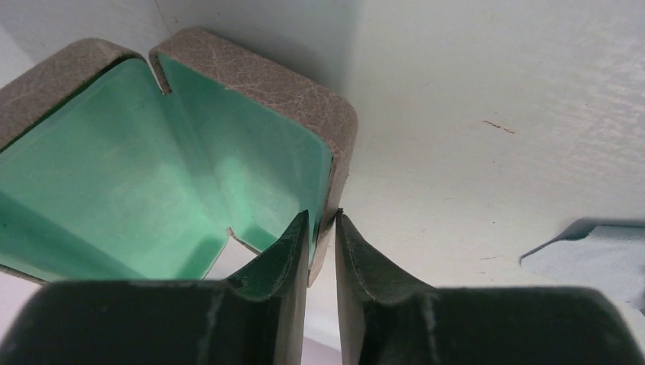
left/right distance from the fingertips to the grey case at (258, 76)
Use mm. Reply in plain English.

The sideways correction needed to align the end effector with the grey case at (258, 76) is 17 millimeters left.

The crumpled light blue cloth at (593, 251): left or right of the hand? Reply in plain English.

With the gripper as reference, the crumpled light blue cloth at (593, 251) sits to the right.

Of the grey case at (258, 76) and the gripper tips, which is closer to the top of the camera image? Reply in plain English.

The grey case at (258, 76) is closer to the top edge than the gripper tips.

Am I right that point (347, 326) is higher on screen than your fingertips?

No.

